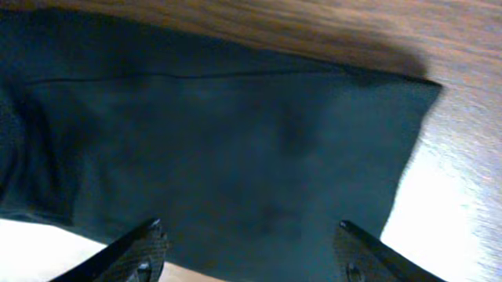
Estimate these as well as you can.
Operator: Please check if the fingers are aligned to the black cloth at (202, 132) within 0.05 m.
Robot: yes
